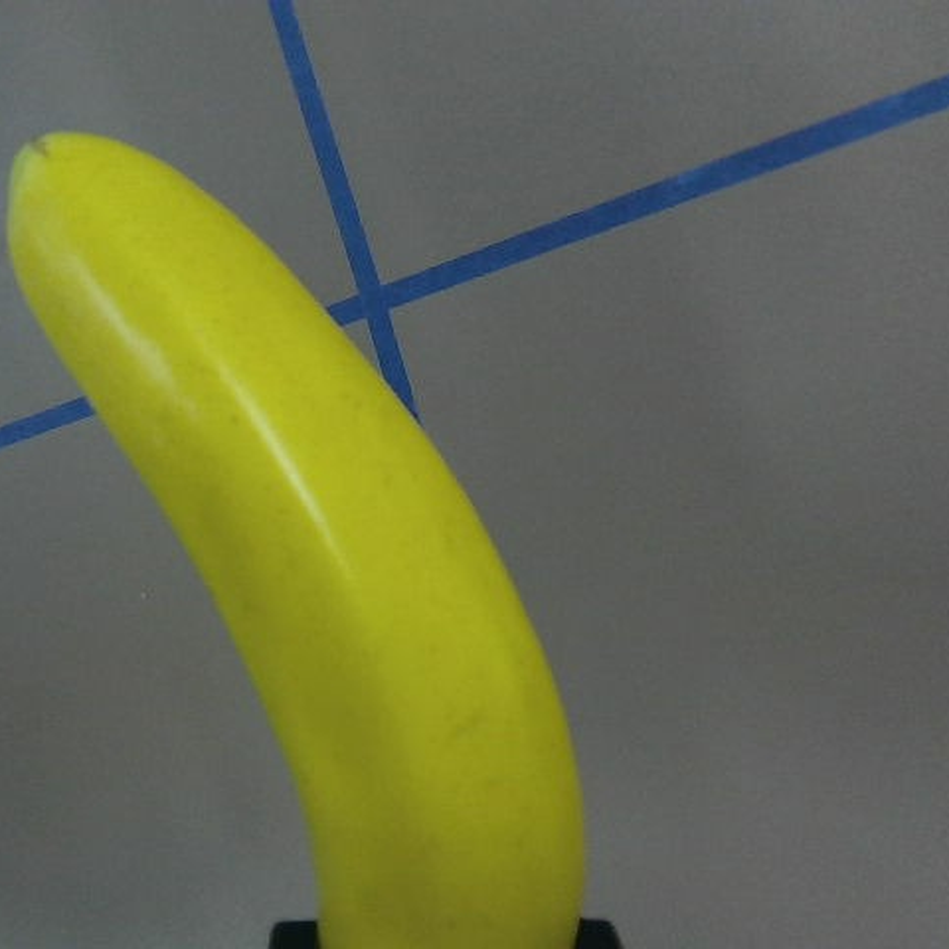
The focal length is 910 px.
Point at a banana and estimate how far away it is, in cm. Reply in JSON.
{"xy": [343, 552], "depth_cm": 10.7}
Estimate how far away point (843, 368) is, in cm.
31.4
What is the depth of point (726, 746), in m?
0.344
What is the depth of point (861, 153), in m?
0.305
